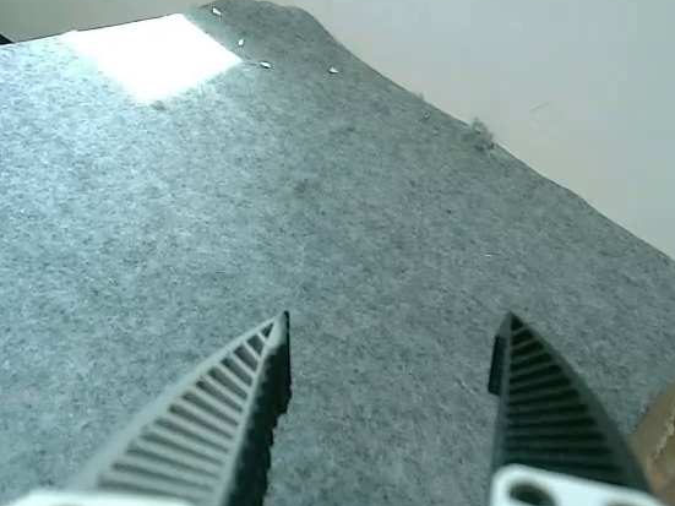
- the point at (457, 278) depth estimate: 15.1 inches
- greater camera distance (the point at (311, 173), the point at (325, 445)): The point at (311, 173)
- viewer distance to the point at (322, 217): 15.2 inches
